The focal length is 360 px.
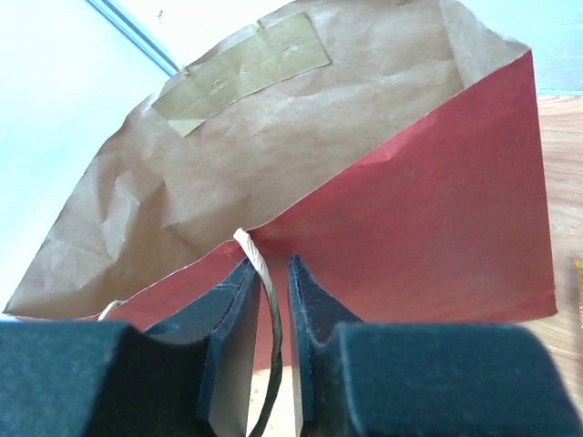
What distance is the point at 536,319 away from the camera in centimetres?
29.5

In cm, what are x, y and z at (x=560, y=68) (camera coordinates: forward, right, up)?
(34.0, 26.4, 14.3)

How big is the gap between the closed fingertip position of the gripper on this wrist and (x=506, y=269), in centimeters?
13.2

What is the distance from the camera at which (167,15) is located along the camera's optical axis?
0.575m

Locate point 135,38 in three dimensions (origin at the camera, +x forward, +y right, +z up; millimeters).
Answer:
(650, -285, 329)

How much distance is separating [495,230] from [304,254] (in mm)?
89

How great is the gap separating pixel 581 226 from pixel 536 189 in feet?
0.743

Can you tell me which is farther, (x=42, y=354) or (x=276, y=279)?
(x=276, y=279)

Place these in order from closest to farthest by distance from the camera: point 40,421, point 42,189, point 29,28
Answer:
point 40,421 → point 29,28 → point 42,189

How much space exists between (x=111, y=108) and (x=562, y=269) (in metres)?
0.716

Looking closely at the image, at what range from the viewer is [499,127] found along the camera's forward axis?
12.2cm

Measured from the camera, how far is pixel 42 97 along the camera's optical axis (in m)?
0.577

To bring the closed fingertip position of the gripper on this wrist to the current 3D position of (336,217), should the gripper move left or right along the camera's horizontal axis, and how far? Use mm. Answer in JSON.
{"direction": "right", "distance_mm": 25}

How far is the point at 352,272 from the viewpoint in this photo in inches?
6.45

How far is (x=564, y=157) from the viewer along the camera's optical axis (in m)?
0.339

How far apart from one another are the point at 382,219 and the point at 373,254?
0.021 metres

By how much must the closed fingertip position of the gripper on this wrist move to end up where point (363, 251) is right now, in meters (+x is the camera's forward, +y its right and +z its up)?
(0.006, 0.039, 0.004)

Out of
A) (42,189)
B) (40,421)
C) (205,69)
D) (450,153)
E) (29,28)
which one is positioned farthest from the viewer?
(42,189)

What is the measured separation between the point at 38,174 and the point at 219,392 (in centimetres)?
68.5

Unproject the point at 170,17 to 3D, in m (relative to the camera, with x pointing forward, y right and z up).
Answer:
(0.575, -0.194, 0.326)

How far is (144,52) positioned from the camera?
26.52 inches

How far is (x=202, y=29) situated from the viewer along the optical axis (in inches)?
22.30

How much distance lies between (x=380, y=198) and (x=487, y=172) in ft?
0.139

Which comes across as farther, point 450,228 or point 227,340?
point 450,228

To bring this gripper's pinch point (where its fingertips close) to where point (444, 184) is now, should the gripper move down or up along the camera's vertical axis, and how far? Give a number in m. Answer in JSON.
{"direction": "up", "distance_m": 0.032}

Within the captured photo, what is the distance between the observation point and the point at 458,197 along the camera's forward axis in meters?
0.141

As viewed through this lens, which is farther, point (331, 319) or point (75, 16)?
point (75, 16)
